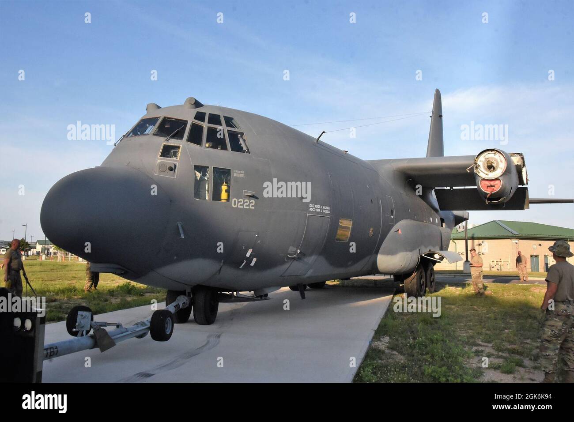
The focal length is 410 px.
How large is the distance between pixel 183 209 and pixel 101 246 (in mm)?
1183

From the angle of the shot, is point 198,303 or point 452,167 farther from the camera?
point 452,167

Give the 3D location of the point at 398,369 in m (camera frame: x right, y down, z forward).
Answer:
(1.41, 2.00, 5.23)

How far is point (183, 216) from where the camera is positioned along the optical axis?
5.71 meters

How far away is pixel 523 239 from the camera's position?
1390 inches

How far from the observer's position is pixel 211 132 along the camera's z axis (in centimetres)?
659

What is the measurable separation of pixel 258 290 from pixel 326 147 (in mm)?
3664

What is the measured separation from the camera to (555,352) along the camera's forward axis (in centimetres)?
454

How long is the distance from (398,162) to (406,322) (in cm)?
556

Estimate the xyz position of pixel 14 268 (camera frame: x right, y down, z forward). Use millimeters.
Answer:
(-6076, 1276, 9242)

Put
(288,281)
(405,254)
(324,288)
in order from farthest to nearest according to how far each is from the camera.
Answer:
(324,288) → (405,254) → (288,281)

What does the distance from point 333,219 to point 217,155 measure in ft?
9.13

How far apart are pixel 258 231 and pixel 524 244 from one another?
1394 inches

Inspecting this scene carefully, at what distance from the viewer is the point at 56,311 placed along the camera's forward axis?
29.9ft

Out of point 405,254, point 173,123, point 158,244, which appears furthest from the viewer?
point 405,254

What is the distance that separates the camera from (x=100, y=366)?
5.11 m

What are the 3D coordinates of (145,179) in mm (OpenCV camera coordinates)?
(-1885, -421, 5516)

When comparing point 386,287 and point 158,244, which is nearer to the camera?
point 158,244

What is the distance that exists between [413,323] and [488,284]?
377 inches

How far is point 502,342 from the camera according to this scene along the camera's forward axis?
6.66 metres

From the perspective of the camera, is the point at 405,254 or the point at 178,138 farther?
the point at 405,254

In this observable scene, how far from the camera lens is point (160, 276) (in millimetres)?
5930
